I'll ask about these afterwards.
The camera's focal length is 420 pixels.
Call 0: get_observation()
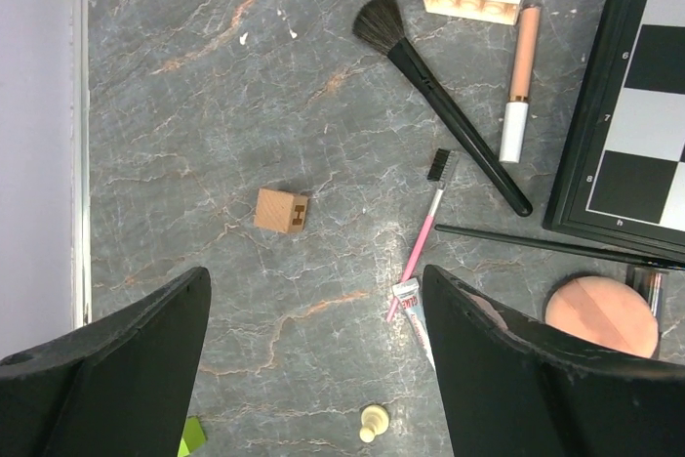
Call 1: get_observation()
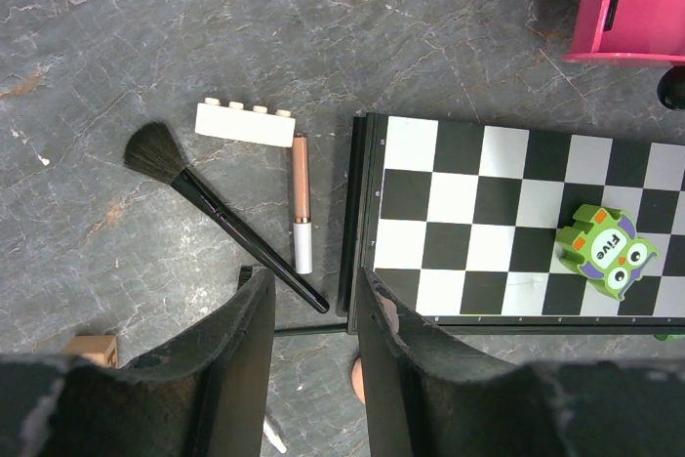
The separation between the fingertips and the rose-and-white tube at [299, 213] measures 6.6 inches.
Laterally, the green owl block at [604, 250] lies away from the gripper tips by 8.4 inches to the right.
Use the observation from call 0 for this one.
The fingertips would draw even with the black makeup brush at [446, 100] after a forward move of 6.7 inches.
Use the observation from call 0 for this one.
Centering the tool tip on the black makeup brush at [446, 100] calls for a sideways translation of 3.6 inches to the right.
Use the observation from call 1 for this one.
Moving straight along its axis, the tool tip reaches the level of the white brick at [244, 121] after 5.8 inches.
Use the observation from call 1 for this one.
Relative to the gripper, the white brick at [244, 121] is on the left.
